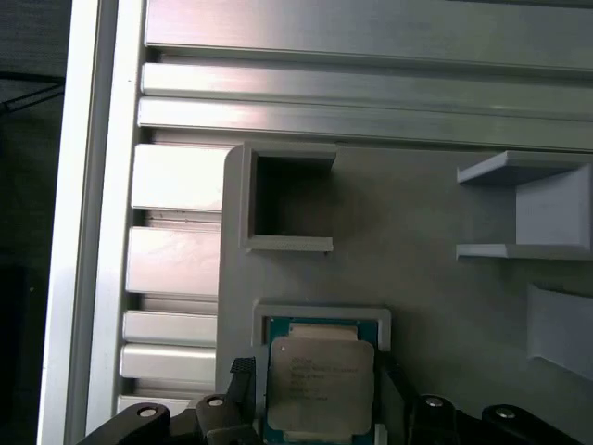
Need depth of pixel <423, 298> from the camera. In centimeters, please.
Answer: 16.6
Depth reading at the cpu @ <320, 382>, in centimeters?
Answer: 14.8
How far does pixel <341, 96> lie from the point of view of this shot, in centimeters?
Answer: 17.8
quick q: pixel <74, 36> under 9 cm from the cam? Answer yes or no.
Answer: No
Depth of pixel <107, 327> from the viewer, in centimeters?
Answer: 17.3
Estimate how far from the lens pixel <190, 30> is. In centimeters, please.
Answer: 17.8
